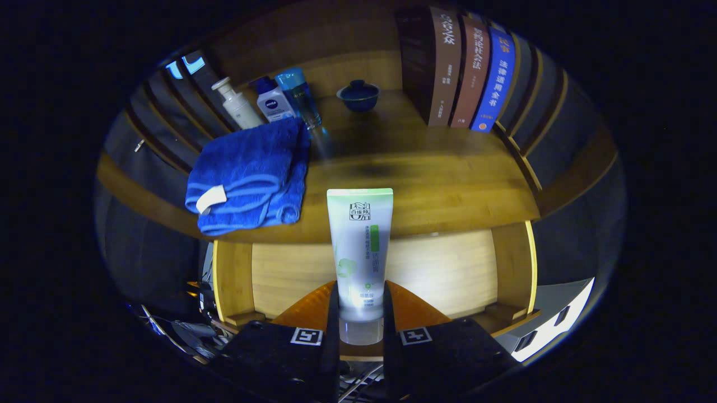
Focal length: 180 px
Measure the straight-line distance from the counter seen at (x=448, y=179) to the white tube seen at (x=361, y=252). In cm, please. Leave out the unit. 13.3
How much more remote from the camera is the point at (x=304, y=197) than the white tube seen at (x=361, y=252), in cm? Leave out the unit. 8.9
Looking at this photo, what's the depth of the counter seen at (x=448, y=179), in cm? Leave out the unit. 17.6
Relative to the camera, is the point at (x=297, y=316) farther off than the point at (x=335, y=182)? No.
